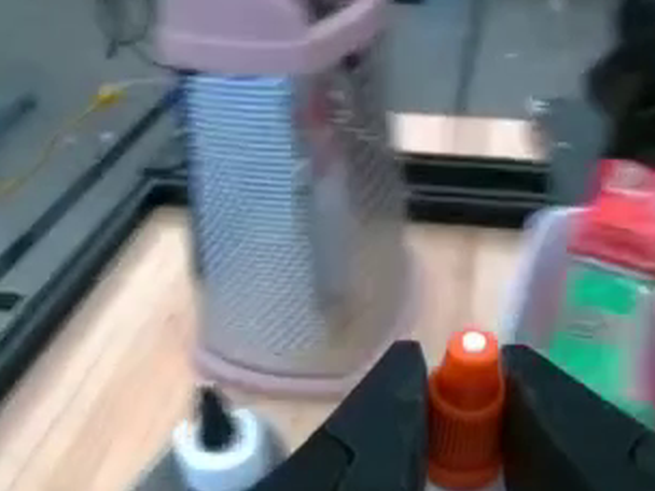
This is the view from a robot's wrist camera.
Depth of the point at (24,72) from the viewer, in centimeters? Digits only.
324

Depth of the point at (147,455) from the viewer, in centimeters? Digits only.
36

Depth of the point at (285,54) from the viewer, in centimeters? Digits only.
30

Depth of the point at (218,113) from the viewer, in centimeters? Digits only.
32

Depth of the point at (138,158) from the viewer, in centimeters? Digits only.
257

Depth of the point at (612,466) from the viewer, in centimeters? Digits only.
6

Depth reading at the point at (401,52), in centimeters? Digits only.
332

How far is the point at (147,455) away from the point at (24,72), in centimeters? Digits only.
325

